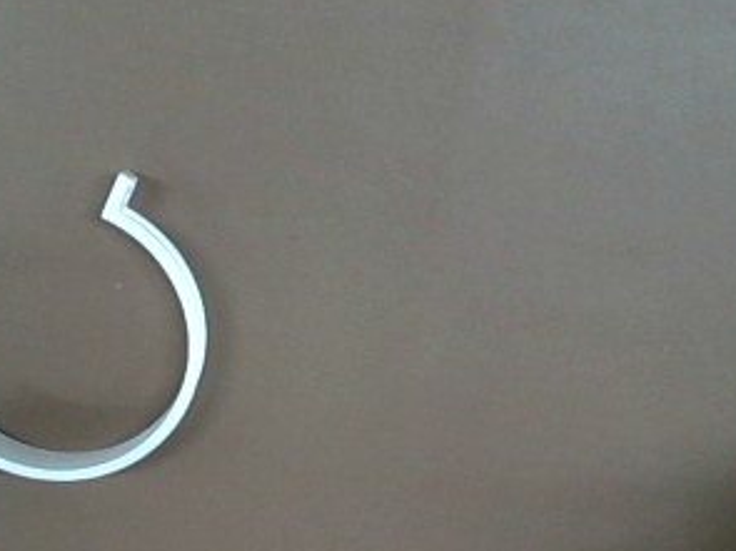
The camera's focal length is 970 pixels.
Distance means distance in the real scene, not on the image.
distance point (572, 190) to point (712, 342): 120 mm.
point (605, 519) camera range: 572 mm.
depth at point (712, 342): 558 mm.
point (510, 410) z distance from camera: 556 mm.
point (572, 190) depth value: 537 mm.
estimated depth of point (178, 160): 518 mm.
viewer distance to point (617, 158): 536 mm.
